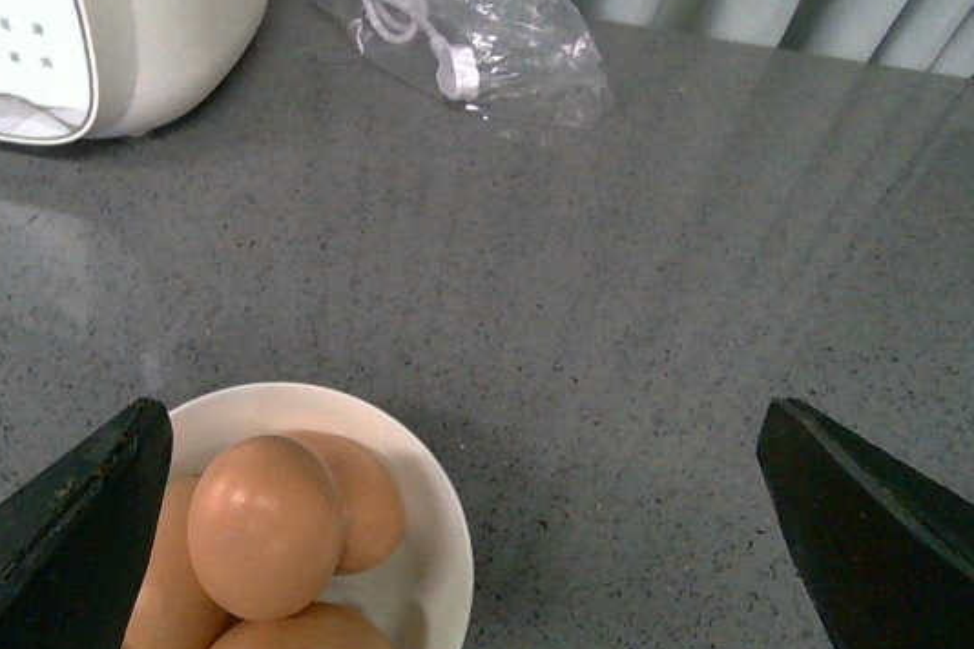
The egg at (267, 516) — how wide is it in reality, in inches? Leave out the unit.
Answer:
1.6
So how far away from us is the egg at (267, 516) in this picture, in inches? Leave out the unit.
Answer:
7.3
